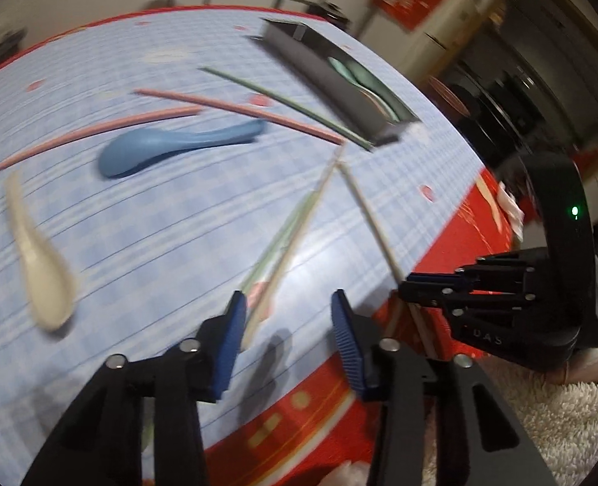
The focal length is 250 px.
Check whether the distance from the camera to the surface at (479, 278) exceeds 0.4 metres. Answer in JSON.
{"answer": false}
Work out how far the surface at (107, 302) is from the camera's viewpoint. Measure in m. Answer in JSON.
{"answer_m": 0.115}
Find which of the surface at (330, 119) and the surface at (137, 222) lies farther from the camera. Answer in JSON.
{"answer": "surface at (330, 119)"}
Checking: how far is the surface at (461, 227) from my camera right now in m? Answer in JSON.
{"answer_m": 0.295}
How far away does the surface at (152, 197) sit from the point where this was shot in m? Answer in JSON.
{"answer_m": 0.153}
